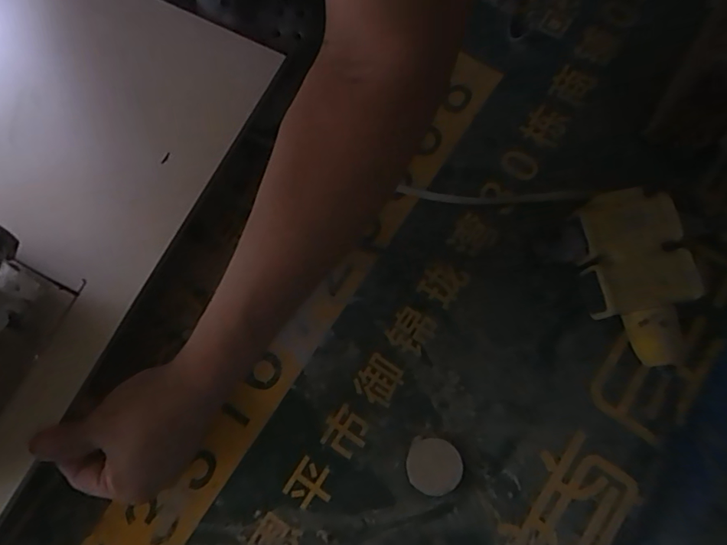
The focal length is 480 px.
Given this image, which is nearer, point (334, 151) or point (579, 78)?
point (334, 151)

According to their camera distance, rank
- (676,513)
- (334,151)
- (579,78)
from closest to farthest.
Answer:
(334,151)
(676,513)
(579,78)

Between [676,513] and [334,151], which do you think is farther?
[676,513]

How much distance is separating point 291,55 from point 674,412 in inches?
16.39

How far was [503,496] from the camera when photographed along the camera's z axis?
36.0cm

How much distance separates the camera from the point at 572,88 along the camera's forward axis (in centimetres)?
41.5

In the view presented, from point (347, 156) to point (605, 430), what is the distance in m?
0.28

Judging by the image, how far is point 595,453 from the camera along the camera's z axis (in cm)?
36.0

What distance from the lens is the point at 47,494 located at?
1.227 feet

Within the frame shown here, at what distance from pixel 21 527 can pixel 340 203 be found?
0.35 metres

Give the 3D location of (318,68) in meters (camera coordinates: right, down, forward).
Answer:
(-0.026, -0.118, 0.279)

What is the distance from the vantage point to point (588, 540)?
351 millimetres

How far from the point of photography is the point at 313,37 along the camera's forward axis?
1.333ft

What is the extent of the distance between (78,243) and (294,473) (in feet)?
0.79

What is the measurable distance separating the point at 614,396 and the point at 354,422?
0.658ft

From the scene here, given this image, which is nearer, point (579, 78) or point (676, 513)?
point (676, 513)

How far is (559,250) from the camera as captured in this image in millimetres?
376

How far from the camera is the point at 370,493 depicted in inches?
14.39

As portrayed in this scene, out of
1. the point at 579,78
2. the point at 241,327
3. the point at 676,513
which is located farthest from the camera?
the point at 579,78

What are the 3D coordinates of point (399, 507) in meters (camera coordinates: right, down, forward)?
(0.027, 0.177, 0.362)

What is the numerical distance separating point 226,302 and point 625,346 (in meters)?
0.30

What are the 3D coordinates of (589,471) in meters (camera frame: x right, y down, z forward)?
(0.168, 0.147, 0.357)

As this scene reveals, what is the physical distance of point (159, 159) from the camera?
37.4cm
